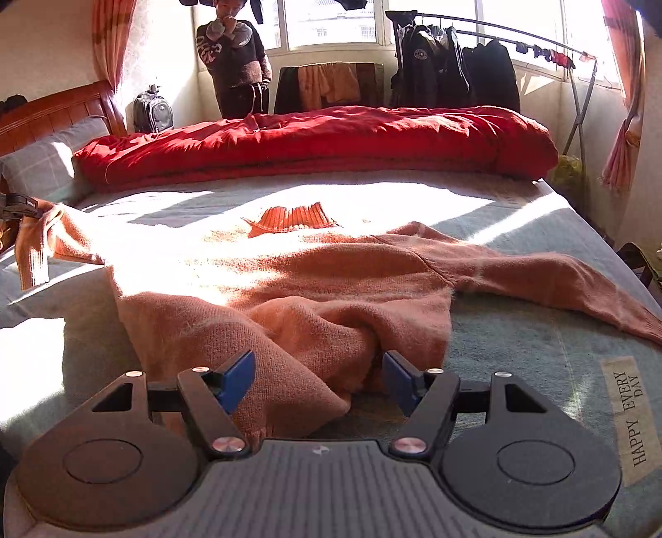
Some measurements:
> What's the camera's distance to the point at <557, 386> (cm)? Leave out the unit.
22.9
> which one is more distant the point at <138, 111> or the point at <560, 226>
point at <138, 111>
> The point at <325, 279> further away than the point at <528, 476>? (yes/no)
yes
> For this image, determine the depth of the point at <81, 381>. Use cm. Leave out the unit.
26.6
> What depth would a depth sensor at the camera report for the point at <222, 114> (cm)? Leave out the unit.
152.7
> Could you work out the distance between the point at <560, 226> and the point at <81, 381> (cm)? Leave out the unit.
84.9
